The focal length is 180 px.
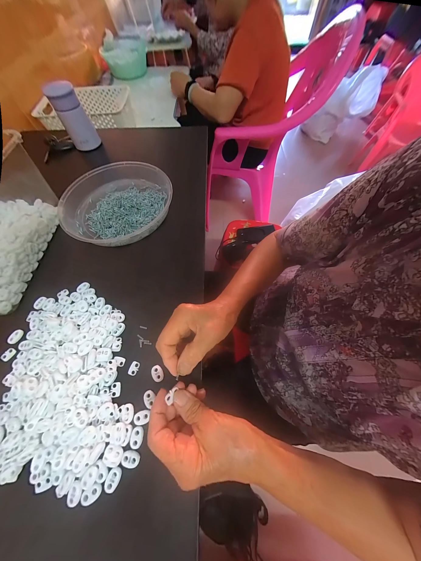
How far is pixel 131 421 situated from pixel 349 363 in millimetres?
287

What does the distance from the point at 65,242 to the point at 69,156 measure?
1.187ft

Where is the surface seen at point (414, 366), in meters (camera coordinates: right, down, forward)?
(0.178, 0.076, 0.159)

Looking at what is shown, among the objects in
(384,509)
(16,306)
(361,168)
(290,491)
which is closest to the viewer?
(290,491)

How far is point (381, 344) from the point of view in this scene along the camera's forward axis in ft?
0.592

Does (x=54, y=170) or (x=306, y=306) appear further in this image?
(x=54, y=170)

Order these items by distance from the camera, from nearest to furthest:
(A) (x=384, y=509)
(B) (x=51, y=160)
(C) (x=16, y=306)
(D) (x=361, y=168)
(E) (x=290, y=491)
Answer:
(E) (x=290, y=491), (A) (x=384, y=509), (C) (x=16, y=306), (B) (x=51, y=160), (D) (x=361, y=168)

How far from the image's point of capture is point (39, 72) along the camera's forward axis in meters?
1.063

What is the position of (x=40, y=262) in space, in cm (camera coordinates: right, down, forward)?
(-33.8, -3.6, 36.3)

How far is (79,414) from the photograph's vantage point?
0.234 meters

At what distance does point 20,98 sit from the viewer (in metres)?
1.187

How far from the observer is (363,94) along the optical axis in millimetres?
1682

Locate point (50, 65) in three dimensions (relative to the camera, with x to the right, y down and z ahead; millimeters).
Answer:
(-896, -1210, 1024)

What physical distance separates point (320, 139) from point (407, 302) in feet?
7.411

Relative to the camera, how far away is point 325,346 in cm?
24.2

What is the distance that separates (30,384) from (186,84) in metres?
1.232

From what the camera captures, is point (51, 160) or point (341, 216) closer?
point (341, 216)

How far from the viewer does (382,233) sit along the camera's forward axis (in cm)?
17.9

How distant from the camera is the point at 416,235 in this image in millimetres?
153

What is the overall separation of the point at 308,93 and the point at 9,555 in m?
1.737

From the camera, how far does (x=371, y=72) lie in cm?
154.3

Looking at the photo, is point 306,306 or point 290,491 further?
point 306,306

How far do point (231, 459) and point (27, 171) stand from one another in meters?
0.577
